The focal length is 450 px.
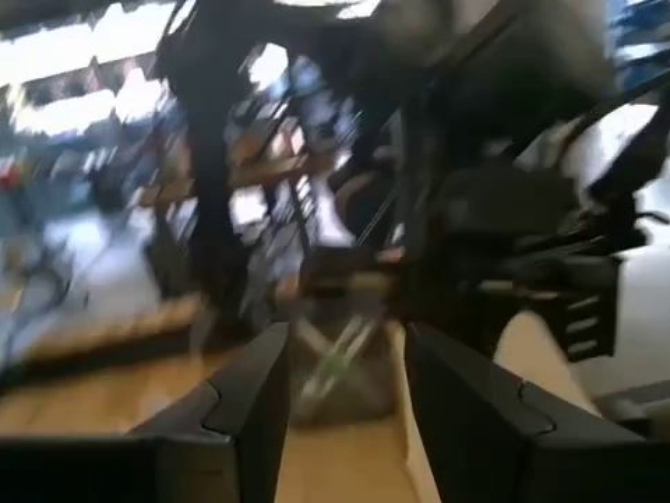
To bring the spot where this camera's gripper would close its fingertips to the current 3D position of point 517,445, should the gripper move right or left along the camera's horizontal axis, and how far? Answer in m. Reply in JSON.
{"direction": "right", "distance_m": 0.019}

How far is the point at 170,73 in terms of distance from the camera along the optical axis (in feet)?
1.446

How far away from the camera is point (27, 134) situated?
3620 millimetres

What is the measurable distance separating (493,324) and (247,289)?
45.5 centimetres

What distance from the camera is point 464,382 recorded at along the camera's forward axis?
7.5 centimetres

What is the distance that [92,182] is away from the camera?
3.773 meters

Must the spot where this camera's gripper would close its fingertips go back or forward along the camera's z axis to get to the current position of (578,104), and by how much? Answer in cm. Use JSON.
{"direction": "forward", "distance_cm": 12.3}

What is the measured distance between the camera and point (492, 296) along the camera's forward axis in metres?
0.252

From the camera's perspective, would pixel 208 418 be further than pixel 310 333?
No

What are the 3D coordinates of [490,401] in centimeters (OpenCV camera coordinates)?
(2.3, 2.2, 6.8)

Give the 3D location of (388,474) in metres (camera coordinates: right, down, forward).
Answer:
(0.049, 0.205, 0.415)

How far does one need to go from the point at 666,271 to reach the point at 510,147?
227.9cm

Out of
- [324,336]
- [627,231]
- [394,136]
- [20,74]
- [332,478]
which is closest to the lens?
[394,136]

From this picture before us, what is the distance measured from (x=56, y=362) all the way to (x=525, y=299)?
0.734 meters

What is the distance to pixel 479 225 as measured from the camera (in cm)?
23.8

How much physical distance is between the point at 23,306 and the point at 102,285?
0.562 meters

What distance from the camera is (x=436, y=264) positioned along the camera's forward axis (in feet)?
0.830

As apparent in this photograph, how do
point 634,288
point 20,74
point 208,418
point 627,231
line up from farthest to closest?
point 20,74 → point 634,288 → point 627,231 → point 208,418

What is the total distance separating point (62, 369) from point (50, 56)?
387.9 centimetres

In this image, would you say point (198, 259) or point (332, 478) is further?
point (198, 259)

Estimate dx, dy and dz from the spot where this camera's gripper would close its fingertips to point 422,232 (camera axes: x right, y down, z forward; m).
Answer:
(0.044, -0.031, 0.151)

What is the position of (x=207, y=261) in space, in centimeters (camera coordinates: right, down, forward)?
(-17.4, 1.4, 60.7)

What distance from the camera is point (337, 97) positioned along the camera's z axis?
31.1 cm

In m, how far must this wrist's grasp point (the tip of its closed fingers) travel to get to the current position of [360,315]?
0.517

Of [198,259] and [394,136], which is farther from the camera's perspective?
[198,259]

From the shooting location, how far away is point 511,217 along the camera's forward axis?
0.767ft

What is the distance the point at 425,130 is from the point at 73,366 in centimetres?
68.1
